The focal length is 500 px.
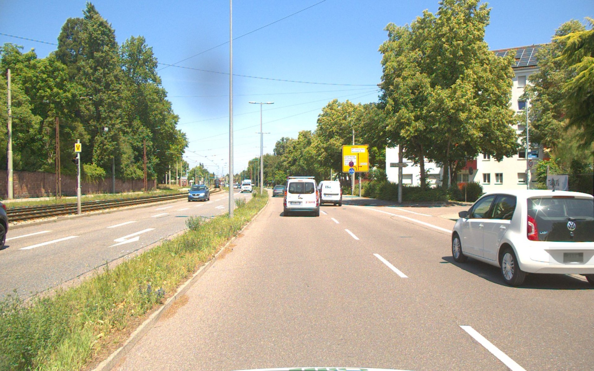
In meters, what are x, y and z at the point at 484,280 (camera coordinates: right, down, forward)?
(3.01, 1.54, 8.24)

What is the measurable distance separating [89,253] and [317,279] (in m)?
5.67

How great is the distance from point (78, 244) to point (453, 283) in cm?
951

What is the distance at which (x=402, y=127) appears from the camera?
121 feet

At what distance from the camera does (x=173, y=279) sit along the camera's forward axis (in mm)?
6860

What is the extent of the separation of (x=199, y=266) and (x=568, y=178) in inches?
549

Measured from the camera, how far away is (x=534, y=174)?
21099 millimetres

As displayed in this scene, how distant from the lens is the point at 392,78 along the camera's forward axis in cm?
3892

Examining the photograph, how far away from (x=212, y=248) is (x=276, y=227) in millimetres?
7511

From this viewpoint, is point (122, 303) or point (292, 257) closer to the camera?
point (122, 303)

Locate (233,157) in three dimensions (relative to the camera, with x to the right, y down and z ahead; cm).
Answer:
(-264, -92, 1941)

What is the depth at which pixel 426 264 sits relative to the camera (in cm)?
995

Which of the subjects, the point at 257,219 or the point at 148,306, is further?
the point at 257,219

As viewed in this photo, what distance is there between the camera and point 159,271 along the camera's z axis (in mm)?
7286

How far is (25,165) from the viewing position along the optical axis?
44.9 metres

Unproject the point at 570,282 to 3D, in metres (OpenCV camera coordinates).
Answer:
(4.34, 1.55, 8.07)

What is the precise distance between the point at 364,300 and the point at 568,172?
13452 millimetres

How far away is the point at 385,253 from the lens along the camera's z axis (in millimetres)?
11376

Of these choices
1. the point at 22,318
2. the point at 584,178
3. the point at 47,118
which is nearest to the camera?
the point at 22,318

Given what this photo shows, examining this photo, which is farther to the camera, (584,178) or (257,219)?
(257,219)

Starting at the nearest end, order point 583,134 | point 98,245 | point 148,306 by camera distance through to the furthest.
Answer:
point 148,306 → point 98,245 → point 583,134

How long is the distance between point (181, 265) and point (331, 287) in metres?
2.46

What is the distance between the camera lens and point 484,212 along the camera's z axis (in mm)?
9300
